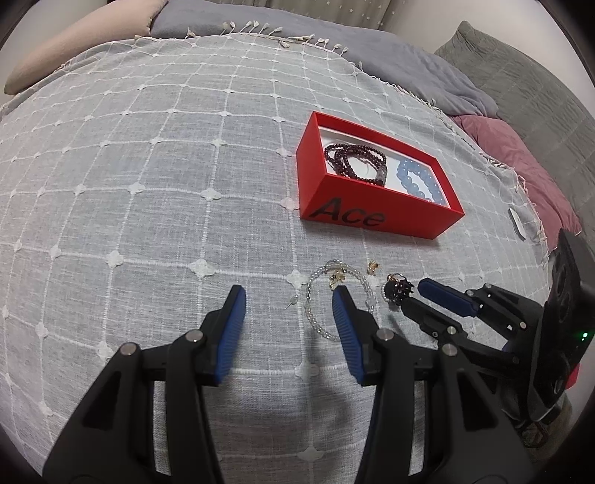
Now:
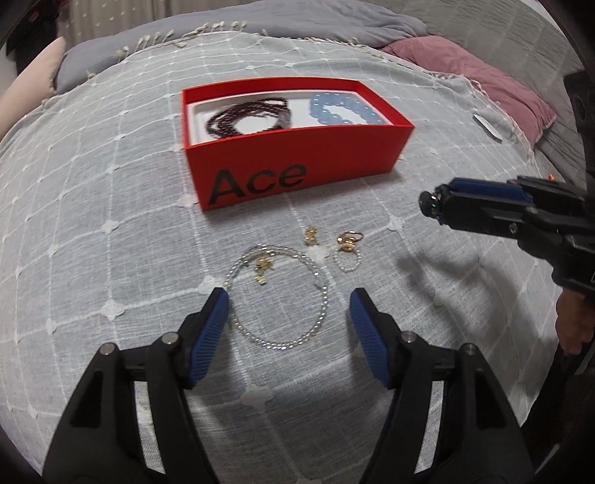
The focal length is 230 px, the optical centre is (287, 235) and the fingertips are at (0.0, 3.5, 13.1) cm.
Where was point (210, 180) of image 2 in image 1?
[325, 200]
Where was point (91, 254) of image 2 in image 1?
[186, 211]
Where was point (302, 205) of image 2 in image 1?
[370, 242]
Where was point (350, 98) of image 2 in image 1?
[426, 172]
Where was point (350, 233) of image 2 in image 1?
[398, 275]
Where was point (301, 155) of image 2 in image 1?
[387, 208]
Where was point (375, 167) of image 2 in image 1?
[425, 233]
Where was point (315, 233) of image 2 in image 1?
[376, 267]
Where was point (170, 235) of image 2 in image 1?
[271, 226]
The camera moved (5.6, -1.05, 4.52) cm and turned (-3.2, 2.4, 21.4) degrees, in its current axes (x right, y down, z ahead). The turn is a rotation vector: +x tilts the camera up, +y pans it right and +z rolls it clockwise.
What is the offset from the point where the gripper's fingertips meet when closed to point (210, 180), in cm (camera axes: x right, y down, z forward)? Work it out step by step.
In image 1: (325, 200)
Lens distortion: small
Without the rotation = (325, 200) rotated by (3.2, -2.4, -21.4) degrees = (298, 177)
Parallax in x = 298 - 210 = 88 px
Pixels from centre = 298 - 287 = 11 px
Depth = (focal length * move right - pixels from centre * move ahead) / parallax = (230 * 5.6 - 11 * 4.52) / 88 = (1288 - 49.72) / 88 = 1238.28 / 88 = 14.1 cm
Right of the camera: about -5.0 cm
Down from the camera: about -3.6 cm
From the fingertips = (right, down, depth) - fingertips = (-5.0, -3.6, 14.1) - (0.0, 3.5, 13.1) = (-5.0, -7.1, 1.0) cm
If I closed now, would that point be between the fingertips? no
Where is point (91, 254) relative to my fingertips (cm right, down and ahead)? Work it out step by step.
In image 1: (186, 211)
Lens distortion: too large to triangulate
Estimated depth: about 12.8 cm
Right of the camera: about -15.1 cm
Down from the camera: about 1.5 cm
From the fingertips = (right, down, depth) - fingertips = (-15.1, 1.5, 12.8) - (0.0, 3.5, 13.1) = (-15.1, -2.0, -0.3) cm
If I closed now, would that point be between the fingertips? no
